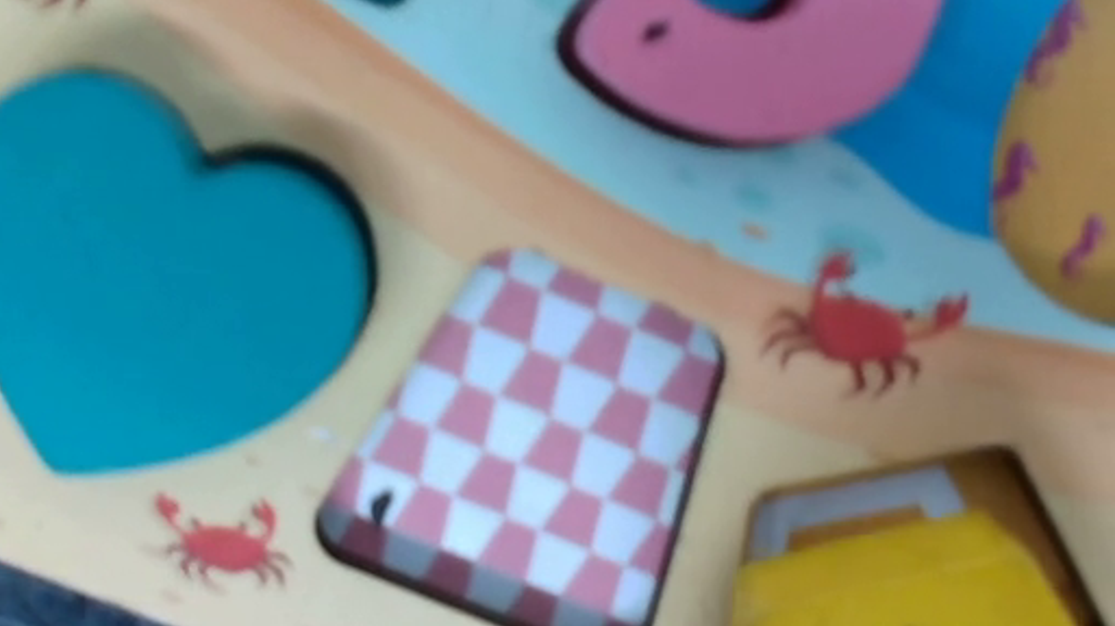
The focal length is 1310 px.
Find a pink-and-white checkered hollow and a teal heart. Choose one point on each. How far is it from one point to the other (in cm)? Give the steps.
Pink-and-white checkered hollow: at (514, 485), depth ≈ 10.2 cm
Teal heart: at (166, 292), depth ≈ 9.0 cm
Gap in the image plane ≈ 2.9 cm
Depth gap = 10.2 − 9.0 = 1.2 cm
Straight-line distance = √(gap in the image plane² + depth gap²) = √(2.9² + 1.2²) = 3.1 cm
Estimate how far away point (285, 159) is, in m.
0.093
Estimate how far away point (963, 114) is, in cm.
9.1
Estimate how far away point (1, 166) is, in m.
0.088
